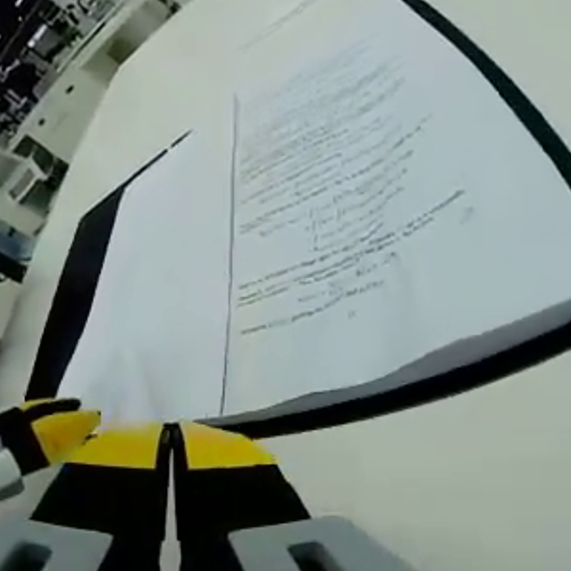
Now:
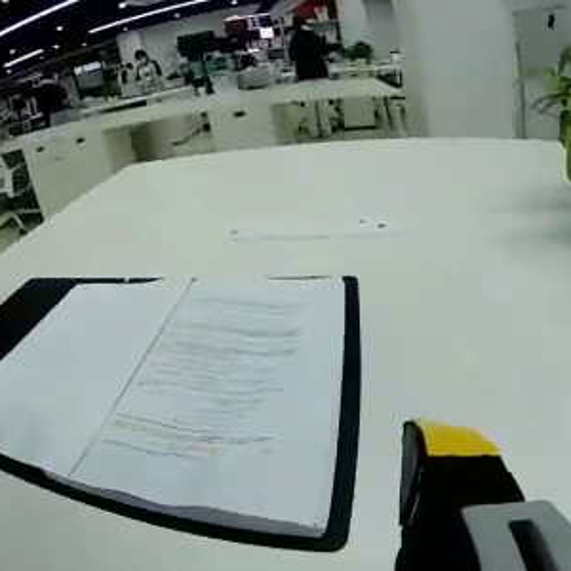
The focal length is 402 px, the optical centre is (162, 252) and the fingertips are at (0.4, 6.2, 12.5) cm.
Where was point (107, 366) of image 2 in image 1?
[197, 241]
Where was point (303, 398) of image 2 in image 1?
[458, 116]
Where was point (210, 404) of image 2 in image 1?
[347, 200]
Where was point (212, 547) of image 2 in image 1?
[484, 397]
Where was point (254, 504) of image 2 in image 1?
[501, 306]
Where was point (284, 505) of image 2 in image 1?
[548, 275]
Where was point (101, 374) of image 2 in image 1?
[195, 254]
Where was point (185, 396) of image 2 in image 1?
[309, 211]
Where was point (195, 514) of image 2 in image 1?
[432, 367]
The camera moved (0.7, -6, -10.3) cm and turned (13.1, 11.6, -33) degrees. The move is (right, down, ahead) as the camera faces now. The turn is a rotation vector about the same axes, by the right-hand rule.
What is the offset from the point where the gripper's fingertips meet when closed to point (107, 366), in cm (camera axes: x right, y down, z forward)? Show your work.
Match in image 1: (197, 241)
Lens distortion: too large to triangulate
Depth ≈ 38.3 cm
Right of the camera ≈ -5.5 cm
Down from the camera ≈ 11.2 cm
Offset = (right, down, depth) - fingertips = (-5.5, 11.2, 38.3) - (0.4, 6.2, 12.5) = (-5.9, 5.0, 25.8) cm
Is that point where the fingertips would close? no
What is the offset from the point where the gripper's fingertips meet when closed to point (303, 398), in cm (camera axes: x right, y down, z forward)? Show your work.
Match in image 1: (458, 116)
Lens distortion: too large to triangulate
Depth ≈ 28.4 cm
Right of the camera ≈ 10.9 cm
Down from the camera ≈ 11.3 cm
Offset = (right, down, depth) - fingertips = (10.9, 11.3, 28.4) - (0.4, 6.2, 12.5) = (10.5, 5.1, 15.9) cm
Is that point where the fingertips would close? no
